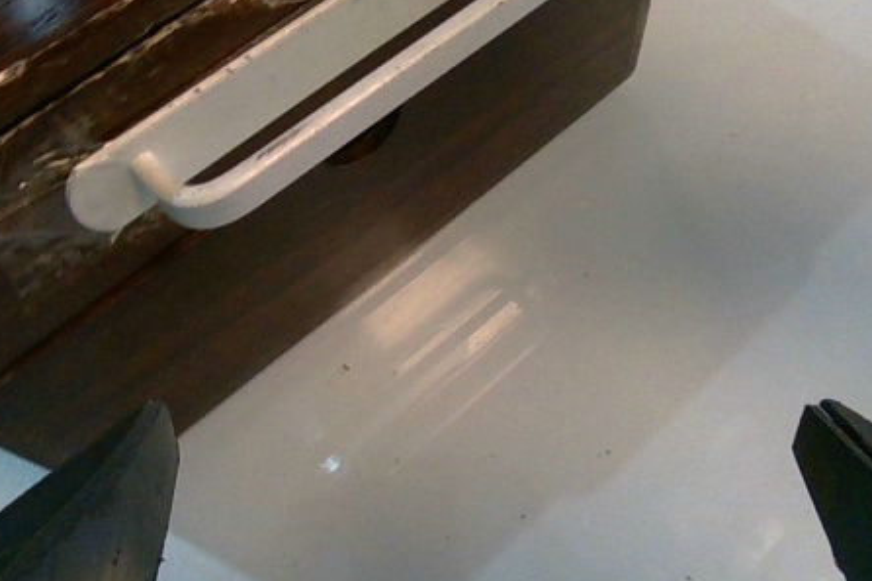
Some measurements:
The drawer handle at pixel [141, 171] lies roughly 147 mm from the fingertips.
